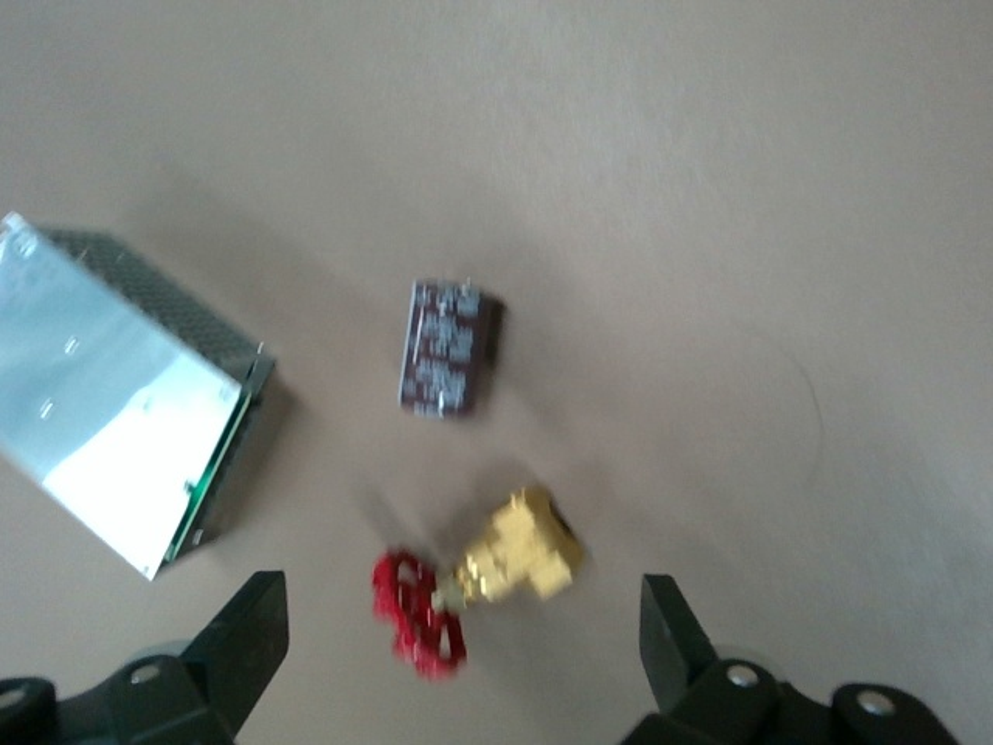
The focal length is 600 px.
**How far does the brass valve sit from the gripper fingertips? [inches]**
2.2

**Tell me the sideways offset of the metal box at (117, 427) relative to the end effector. [inches] Count right as positive.**
-5.8

**How far ahead of your fingertips is the metal box, counting only the way the gripper faces? [inches]**
3.2

**Robot, how far up or down in your own frame do you need to shift to line up with the metal box? [inches] Count down as positive.**
-1.4

